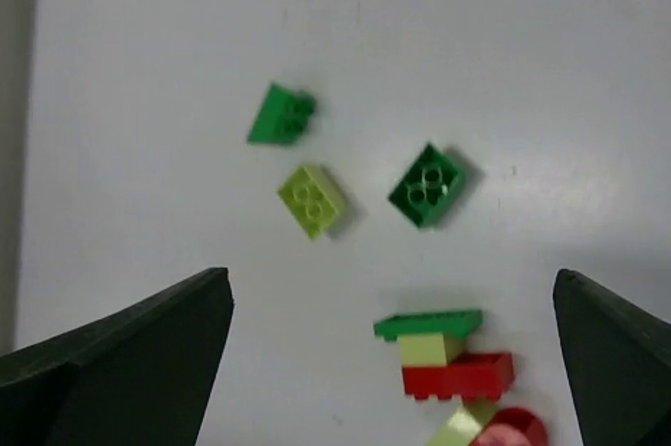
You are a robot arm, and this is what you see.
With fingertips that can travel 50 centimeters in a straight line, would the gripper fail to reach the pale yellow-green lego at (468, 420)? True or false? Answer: false
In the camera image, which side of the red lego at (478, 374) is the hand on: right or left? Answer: left
